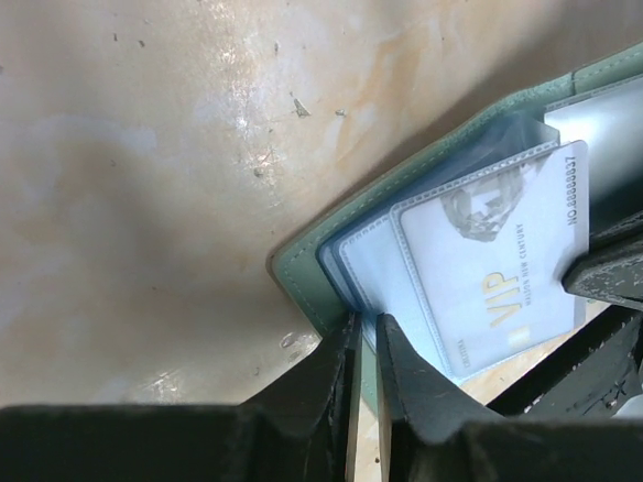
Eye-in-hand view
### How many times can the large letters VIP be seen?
Just once

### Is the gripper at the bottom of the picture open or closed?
It is nearly closed, with only a narrow gap between its fingertips.

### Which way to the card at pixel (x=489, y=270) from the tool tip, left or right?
right

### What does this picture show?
A dark gripper is at the edge of a green stitched holder with pale cards in clear sleeves, lying on a shiny beige surface, with another dark, jaw-like part at the right.

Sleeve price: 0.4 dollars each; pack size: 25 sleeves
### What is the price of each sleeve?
Each sleeve costs 0.4 dollars.

